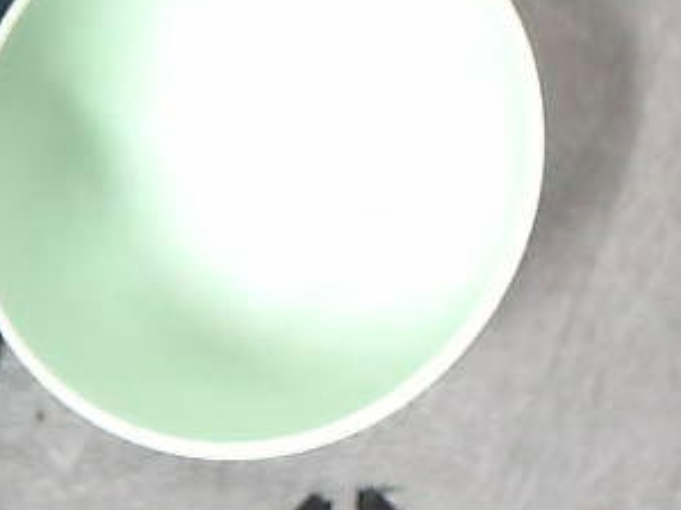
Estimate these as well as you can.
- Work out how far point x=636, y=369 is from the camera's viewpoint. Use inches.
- 10.1 inches
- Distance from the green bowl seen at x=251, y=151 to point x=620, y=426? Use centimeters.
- 12.4 centimeters
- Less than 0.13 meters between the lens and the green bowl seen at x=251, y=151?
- Nope
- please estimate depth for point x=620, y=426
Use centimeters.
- 25.5 centimeters
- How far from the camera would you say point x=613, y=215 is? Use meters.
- 0.264 meters
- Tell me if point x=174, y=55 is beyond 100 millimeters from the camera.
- Yep
